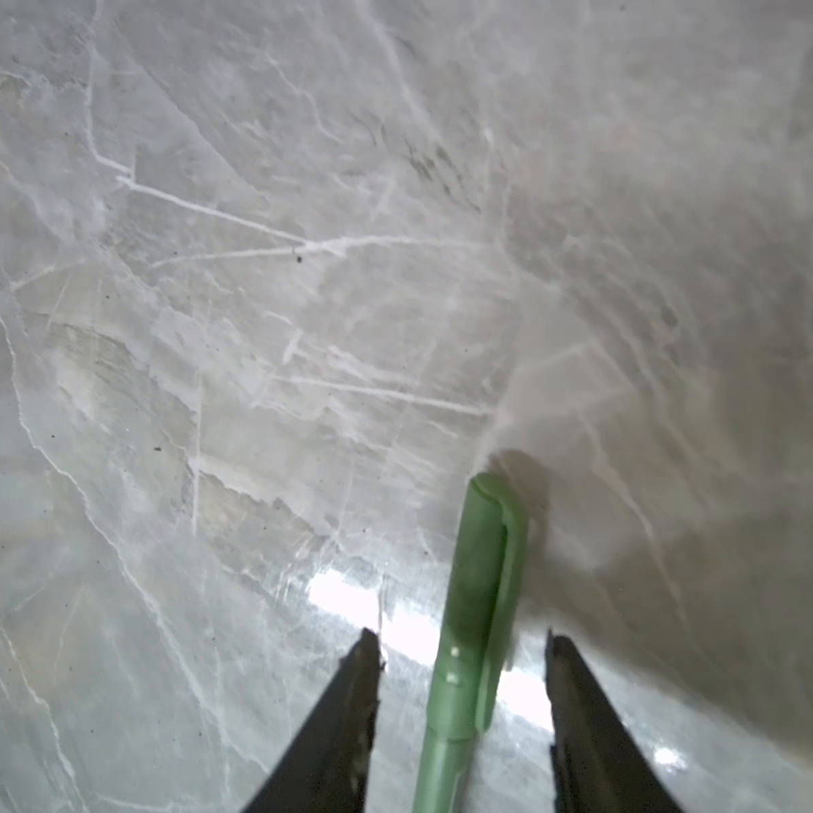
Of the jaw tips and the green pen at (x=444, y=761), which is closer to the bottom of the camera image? the green pen at (x=444, y=761)
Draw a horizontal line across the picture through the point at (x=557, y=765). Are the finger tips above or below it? above
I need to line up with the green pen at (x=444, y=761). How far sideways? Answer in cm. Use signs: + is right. -0.2
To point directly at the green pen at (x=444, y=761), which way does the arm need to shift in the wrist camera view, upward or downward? down
